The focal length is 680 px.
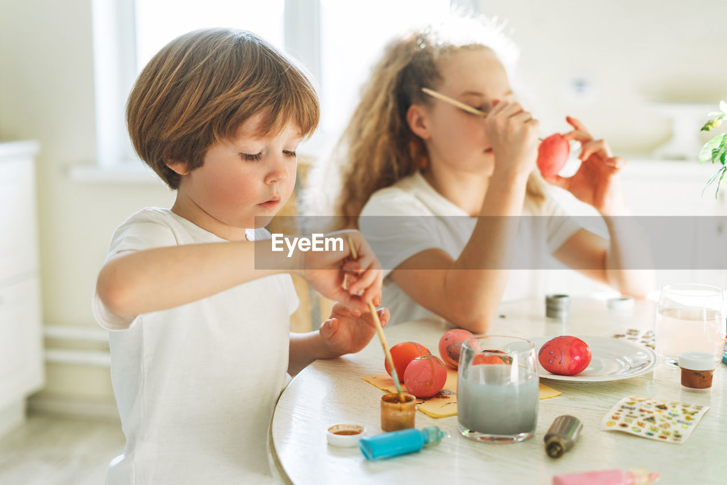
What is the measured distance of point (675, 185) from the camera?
2.02 meters

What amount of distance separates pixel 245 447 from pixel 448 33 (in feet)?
3.30

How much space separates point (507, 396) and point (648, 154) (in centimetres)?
169

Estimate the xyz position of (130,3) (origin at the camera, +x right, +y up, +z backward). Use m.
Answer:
(-0.83, 0.85, -2.42)

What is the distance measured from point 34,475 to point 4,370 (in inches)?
15.1

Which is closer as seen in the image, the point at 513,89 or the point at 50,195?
the point at 513,89

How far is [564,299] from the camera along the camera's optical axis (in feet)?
3.97

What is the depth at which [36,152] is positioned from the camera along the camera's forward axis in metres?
2.33

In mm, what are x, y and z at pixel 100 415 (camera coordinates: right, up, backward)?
(-929, -611, -2406)

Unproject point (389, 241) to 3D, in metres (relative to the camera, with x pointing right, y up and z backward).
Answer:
(0.05, 0.00, -1.38)

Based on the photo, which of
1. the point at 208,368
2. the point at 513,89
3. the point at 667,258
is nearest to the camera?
the point at 208,368

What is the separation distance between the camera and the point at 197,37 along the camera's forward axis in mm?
913

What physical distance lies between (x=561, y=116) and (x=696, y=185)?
0.45m

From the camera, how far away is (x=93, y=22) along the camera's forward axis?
7.54ft

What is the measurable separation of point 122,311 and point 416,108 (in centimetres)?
92

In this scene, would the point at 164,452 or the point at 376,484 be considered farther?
the point at 164,452

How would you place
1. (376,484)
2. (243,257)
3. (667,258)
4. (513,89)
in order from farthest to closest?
(667,258) > (513,89) > (243,257) > (376,484)

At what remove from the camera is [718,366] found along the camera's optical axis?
3.06 feet

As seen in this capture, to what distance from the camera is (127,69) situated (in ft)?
7.98

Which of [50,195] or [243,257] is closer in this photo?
[243,257]

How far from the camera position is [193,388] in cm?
88

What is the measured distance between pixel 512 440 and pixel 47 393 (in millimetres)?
2246

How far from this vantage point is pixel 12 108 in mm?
2369
